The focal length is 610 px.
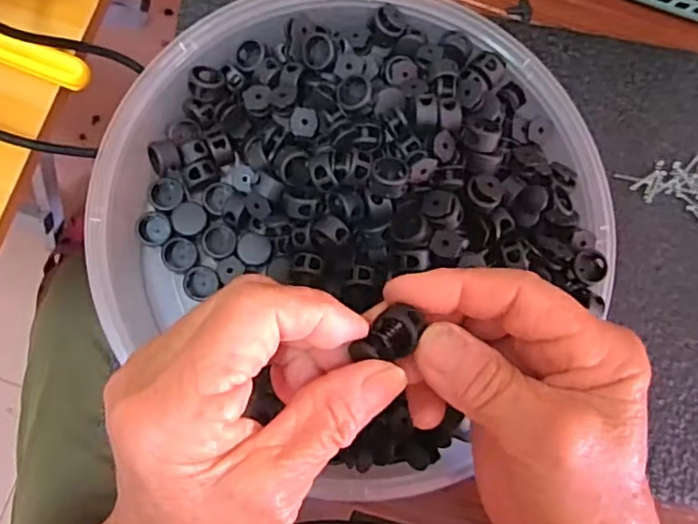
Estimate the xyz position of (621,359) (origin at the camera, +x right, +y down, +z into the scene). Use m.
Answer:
(0.091, 0.033, 0.202)

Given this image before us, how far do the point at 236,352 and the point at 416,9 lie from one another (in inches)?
8.25

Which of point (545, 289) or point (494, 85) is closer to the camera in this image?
point (545, 289)

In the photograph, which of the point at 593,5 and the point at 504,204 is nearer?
the point at 504,204

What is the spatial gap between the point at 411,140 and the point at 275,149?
6.3 centimetres

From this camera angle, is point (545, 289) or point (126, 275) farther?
point (126, 275)

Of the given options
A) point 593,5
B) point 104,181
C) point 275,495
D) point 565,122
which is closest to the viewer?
point 275,495

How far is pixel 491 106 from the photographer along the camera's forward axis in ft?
0.95

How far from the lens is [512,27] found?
0.34m

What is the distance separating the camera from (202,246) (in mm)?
290

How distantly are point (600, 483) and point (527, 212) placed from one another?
130 mm

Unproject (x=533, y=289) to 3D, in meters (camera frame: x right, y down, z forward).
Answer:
(0.064, 0.009, 0.208)

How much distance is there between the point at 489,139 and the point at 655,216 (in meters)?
0.12

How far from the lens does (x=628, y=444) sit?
19.8cm

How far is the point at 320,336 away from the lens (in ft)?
0.62

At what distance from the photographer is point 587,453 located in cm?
18.9

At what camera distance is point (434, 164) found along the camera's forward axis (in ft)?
0.88

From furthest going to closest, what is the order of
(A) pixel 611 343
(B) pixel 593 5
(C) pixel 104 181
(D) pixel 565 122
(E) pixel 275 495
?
(B) pixel 593 5 > (D) pixel 565 122 > (C) pixel 104 181 > (A) pixel 611 343 > (E) pixel 275 495

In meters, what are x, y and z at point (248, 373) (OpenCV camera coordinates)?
(-0.028, 0.031, 0.169)

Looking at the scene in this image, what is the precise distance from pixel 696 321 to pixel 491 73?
172mm

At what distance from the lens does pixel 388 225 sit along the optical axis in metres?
0.27

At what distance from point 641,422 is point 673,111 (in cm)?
21.3

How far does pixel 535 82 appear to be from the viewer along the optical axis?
0.988 ft
